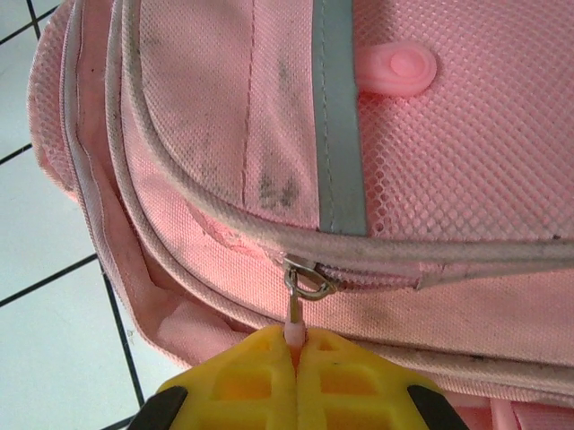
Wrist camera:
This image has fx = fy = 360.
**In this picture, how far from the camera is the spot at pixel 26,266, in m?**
Somewhere near 0.234 metres.

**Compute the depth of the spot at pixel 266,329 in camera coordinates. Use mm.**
Its depth is about 89 millimetres.

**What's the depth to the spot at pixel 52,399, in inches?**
Its depth is about 8.3 inches.

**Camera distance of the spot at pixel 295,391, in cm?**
I'd say 6.2 centimetres.

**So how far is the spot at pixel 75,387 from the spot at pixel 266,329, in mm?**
Somewhere around 186 millimetres.

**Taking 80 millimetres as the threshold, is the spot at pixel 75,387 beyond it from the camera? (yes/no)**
Yes.

